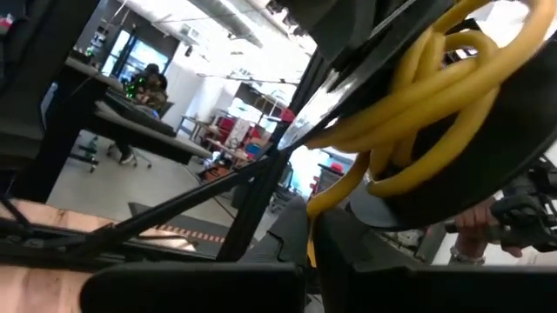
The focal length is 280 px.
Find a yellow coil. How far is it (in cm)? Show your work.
Location: (436, 91)
Edges: (396, 70), (467, 144)
Span in the image = sqrt((467 - 396)**2 + (144 - 70)**2) = 103 px
Actual span ~ 2.5 cm
Distance = focal length * actual span / span in the image = 280 * 2.5 / 103 = 6.8 cm
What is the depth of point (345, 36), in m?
0.100
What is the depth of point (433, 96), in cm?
6.7
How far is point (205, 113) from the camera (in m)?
4.600
